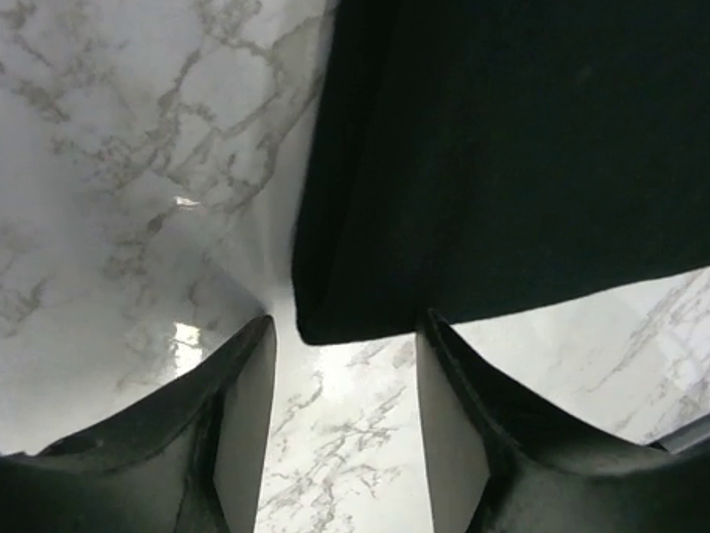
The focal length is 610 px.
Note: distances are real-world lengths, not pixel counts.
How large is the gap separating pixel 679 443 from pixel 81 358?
427 mm

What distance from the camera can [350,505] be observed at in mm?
239

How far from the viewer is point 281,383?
0.17 metres

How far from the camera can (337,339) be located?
15.7 centimetres

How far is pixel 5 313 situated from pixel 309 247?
0.06 meters

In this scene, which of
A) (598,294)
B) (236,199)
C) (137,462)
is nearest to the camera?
(137,462)

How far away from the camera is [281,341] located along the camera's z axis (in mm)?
158

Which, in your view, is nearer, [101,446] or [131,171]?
[101,446]

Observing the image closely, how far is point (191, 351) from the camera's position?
0.14 metres

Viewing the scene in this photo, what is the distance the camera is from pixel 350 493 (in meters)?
0.23

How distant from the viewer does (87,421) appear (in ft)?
0.47

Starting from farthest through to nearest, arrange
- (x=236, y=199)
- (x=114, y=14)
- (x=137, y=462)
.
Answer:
1. (x=236, y=199)
2. (x=114, y=14)
3. (x=137, y=462)

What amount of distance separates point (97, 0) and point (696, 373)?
374mm

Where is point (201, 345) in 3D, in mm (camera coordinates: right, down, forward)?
(-37, 19, 145)

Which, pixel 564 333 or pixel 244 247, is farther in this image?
pixel 564 333

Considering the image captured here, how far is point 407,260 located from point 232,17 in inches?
2.74

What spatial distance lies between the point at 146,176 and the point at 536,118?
0.09 meters

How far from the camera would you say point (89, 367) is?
132mm

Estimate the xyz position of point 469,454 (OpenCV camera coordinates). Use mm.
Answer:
(16, 25, 83)

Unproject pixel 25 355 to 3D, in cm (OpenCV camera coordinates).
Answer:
(-6.7, 1.8, 12.2)

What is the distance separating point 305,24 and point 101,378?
0.289ft

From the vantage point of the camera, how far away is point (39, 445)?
0.455 feet
